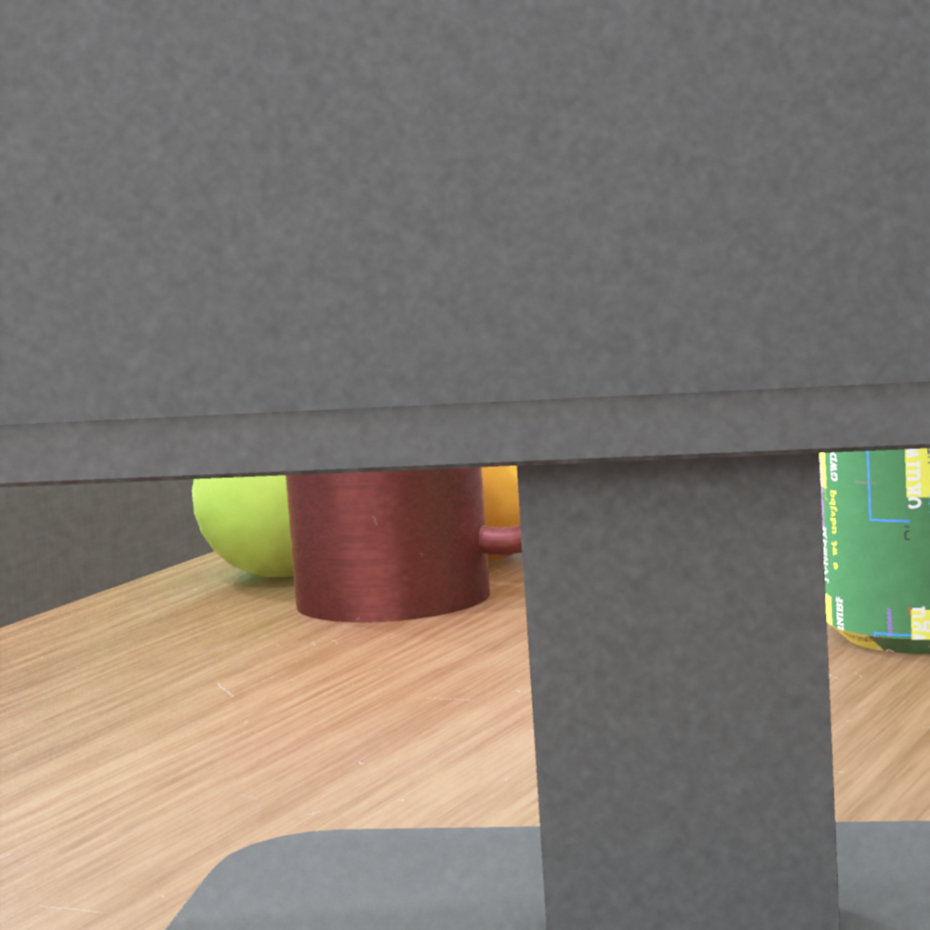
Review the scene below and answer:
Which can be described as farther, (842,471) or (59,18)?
(842,471)

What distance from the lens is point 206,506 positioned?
0.82 meters

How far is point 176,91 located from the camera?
0.39 metres

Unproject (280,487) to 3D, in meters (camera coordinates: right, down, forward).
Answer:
(-0.068, 0.008, 0.806)

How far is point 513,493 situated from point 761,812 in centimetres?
41.6

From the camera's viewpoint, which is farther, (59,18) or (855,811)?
(855,811)

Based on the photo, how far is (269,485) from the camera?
2.645 feet

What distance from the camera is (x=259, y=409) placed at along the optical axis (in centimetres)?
39.8

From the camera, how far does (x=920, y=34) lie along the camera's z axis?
369 mm

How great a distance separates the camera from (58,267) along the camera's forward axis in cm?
39.9

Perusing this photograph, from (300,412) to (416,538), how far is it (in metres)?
0.35

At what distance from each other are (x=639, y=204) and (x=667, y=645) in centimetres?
8.2

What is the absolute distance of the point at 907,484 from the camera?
64.8cm

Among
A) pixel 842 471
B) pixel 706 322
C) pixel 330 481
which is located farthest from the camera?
pixel 330 481

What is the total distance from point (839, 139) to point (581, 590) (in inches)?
3.72

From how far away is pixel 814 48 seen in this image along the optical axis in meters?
0.37

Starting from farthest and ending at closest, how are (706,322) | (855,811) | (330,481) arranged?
(330,481)
(855,811)
(706,322)

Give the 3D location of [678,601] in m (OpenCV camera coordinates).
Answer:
(0.039, 0.025, 0.402)

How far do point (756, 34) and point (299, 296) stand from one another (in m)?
0.09

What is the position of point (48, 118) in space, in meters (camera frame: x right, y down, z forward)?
(-0.075, -0.063, 0.395)

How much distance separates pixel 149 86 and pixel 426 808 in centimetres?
22.2

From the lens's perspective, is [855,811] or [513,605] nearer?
[855,811]

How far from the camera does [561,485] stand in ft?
1.32
